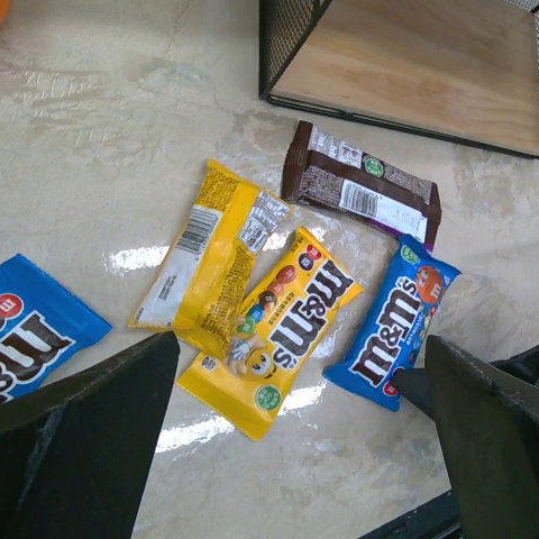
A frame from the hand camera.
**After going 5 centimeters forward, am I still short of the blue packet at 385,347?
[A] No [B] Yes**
B

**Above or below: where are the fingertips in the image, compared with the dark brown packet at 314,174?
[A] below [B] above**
A

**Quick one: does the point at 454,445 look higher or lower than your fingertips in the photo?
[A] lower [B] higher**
A

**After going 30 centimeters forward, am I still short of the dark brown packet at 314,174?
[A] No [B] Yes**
A

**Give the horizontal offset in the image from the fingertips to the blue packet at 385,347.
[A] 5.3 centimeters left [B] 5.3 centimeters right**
B

